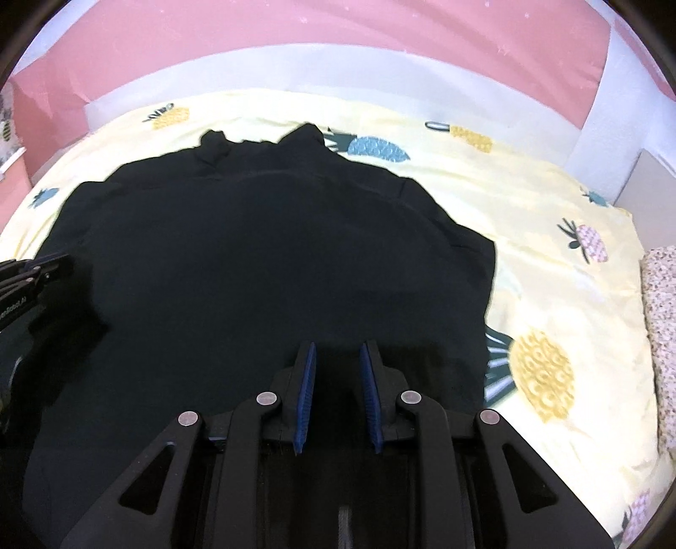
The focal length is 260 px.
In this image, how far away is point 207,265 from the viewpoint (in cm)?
14.2

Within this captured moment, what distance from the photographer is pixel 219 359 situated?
0.389ft

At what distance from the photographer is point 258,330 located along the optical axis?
0.129m

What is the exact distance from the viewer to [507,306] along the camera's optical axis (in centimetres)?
23.5

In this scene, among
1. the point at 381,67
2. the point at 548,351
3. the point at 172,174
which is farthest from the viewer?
the point at 381,67

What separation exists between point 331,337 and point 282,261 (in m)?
0.054

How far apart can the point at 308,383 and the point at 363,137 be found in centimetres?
45.0

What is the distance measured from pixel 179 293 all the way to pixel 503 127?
0.750m

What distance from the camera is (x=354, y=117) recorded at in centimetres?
46.3

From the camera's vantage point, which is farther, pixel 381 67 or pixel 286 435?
pixel 381 67

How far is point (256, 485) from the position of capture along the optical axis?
0.042 metres

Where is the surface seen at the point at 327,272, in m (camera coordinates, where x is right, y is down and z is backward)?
(-0.005, -0.007, -0.151)

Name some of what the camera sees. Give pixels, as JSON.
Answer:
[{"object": "speckled cloth", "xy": [659, 304]}]

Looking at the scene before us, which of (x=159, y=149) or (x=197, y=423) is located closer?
(x=197, y=423)

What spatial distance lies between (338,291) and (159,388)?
0.117 metres

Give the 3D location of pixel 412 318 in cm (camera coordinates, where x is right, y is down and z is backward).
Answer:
(4.4, 1.9, -14.5)

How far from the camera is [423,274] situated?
0.537 feet

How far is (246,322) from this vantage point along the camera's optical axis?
0.427 ft
